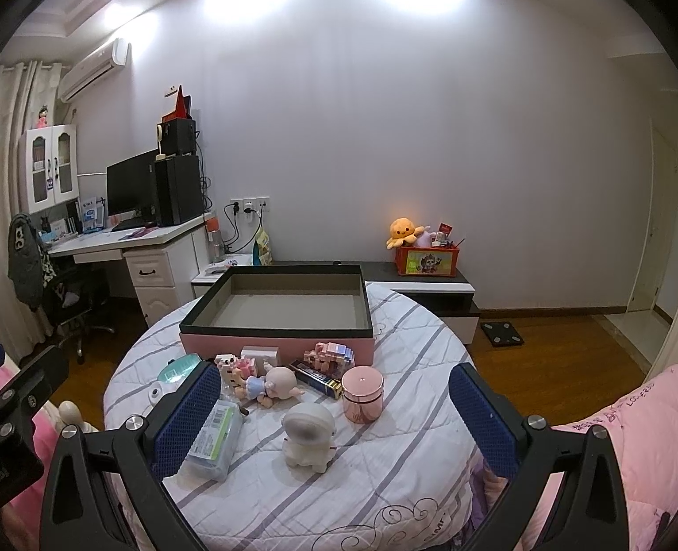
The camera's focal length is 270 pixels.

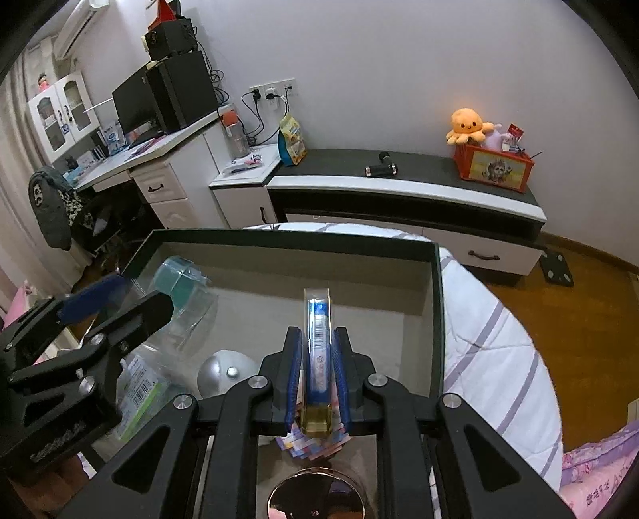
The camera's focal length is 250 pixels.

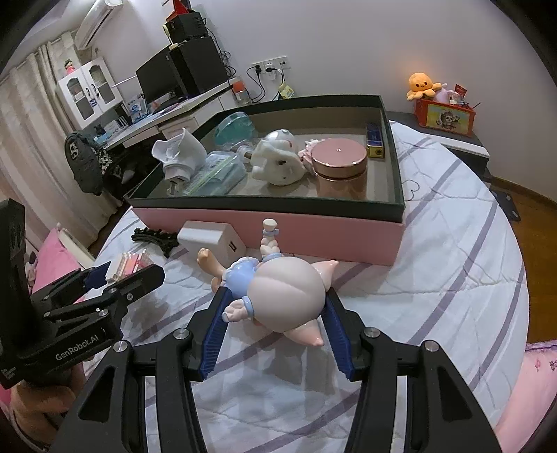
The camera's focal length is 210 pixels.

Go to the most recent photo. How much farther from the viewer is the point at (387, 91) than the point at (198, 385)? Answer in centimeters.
77 cm.
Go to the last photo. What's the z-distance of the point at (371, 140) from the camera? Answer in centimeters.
22 cm.
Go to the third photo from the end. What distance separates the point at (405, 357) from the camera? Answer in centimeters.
37 cm.
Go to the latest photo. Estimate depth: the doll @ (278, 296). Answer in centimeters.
9 cm.
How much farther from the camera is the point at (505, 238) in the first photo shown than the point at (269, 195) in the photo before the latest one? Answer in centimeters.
54 cm.
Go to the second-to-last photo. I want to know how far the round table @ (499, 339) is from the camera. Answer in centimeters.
15 cm.
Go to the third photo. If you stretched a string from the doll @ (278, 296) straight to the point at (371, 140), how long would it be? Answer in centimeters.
22 cm.
